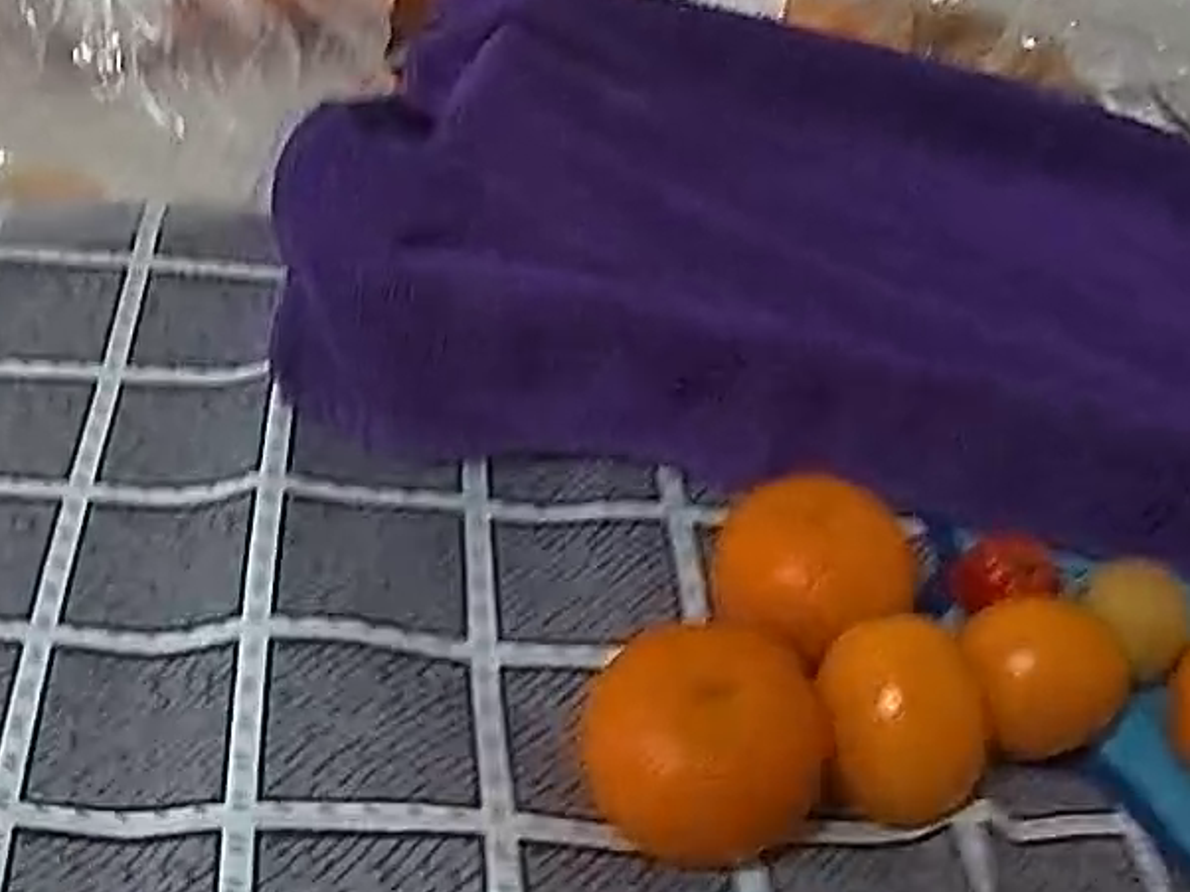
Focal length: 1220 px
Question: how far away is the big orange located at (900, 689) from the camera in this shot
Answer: 19.7 cm

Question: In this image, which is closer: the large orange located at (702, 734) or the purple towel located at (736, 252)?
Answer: The large orange

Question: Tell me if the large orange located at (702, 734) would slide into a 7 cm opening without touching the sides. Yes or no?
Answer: Yes

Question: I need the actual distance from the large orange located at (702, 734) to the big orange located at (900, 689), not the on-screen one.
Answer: 3.7 cm

